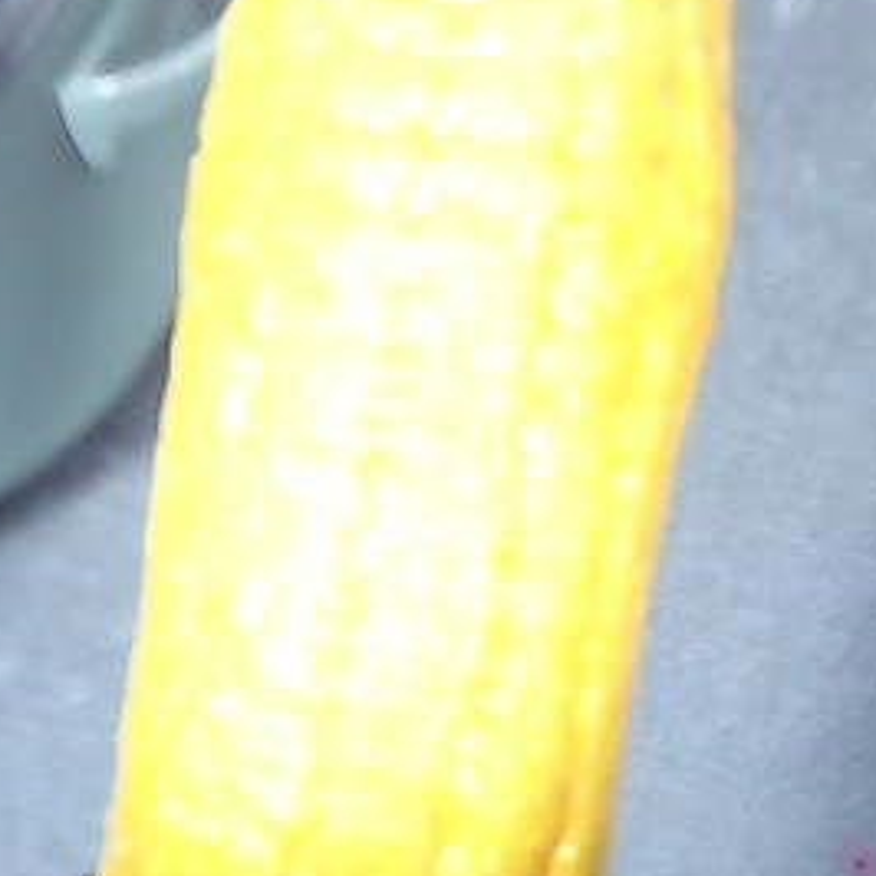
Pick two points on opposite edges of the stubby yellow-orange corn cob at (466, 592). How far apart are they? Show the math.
Physical size ≈ 3.9 cm
Opposite edges: (145, 549), (644, 617)
Size in pixels = √((644 − 145)² + (617 − 549)²) = 504 px
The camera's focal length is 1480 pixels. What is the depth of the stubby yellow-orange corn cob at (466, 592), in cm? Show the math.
Distance = focal length × physical size ÷ size in pixels = 1480 × 3.9 ÷ 504 = 11.5 cm
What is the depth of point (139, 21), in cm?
33.7
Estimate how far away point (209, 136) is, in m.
0.113
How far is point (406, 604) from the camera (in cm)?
10.8
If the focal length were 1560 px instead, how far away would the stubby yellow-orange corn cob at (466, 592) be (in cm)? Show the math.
Distance = focal length × physical size ÷ size in pixels = 1560 × 3.9 ÷ 504 = 12.1 cm
